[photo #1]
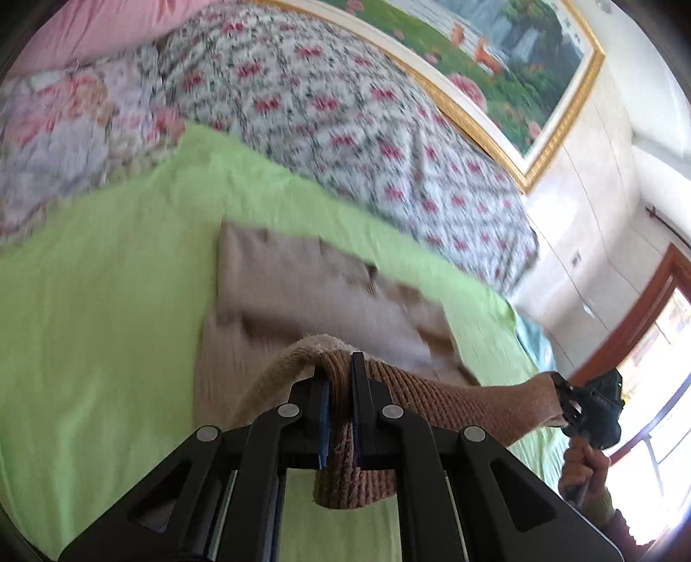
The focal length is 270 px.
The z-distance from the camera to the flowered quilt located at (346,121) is 52 cm.
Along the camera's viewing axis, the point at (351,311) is 43 cm out.
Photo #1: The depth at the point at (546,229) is 108 cm.
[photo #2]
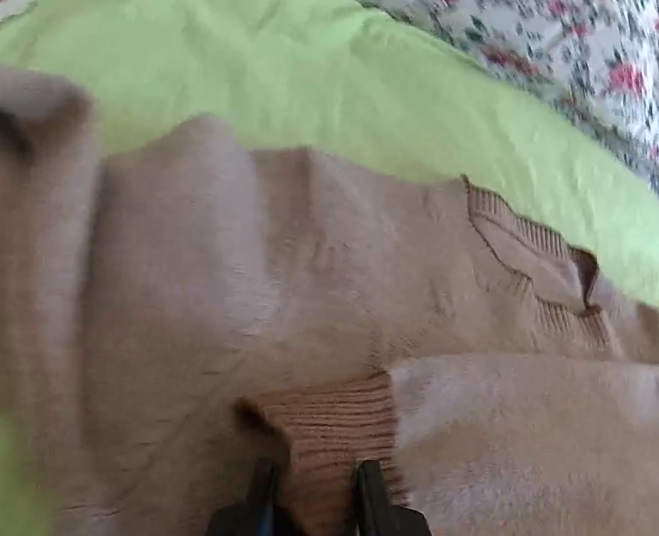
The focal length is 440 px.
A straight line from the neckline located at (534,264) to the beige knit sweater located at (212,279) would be 22 cm long.
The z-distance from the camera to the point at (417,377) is 16 cm.
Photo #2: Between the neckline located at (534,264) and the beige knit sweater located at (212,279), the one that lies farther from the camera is the neckline.
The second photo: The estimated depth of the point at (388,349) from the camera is 18 cm.
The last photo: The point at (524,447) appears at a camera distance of 16 cm.
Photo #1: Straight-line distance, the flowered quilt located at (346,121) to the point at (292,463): 63 cm.
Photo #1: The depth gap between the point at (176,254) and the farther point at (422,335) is 19 cm.
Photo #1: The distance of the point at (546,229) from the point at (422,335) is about 116 cm.
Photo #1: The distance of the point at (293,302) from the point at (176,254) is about 18 cm.
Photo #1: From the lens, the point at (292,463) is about 7 cm away.
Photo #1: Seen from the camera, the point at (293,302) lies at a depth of 37 cm.
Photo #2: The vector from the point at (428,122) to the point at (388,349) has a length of 20 cm.
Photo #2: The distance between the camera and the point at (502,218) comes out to 29 cm.
